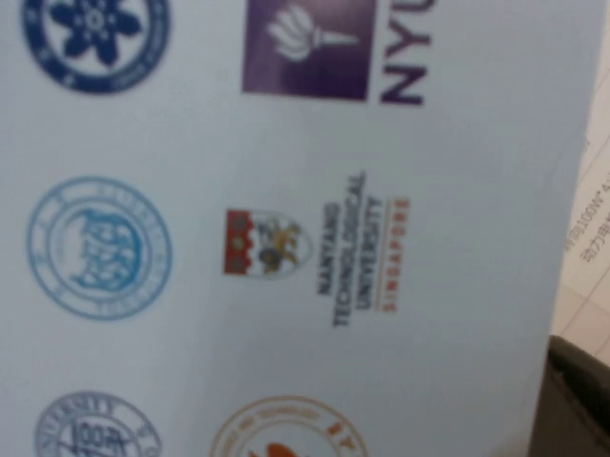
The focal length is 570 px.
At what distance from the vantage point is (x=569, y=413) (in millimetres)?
82

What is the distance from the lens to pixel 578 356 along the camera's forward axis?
101 millimetres

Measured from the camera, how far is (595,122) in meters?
0.157

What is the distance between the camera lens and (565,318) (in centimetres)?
14.8

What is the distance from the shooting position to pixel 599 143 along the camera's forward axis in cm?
15.5

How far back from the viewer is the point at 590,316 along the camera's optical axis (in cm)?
14.4

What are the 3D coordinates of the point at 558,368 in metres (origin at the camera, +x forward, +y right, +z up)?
(0.094, 0.041, -0.021)

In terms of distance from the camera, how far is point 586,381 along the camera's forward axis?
90mm

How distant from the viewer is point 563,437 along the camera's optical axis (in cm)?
7.6

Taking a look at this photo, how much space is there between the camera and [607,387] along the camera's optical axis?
0.089 meters

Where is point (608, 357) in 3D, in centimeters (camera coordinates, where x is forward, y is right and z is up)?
(14.2, 7.5, -3.0)
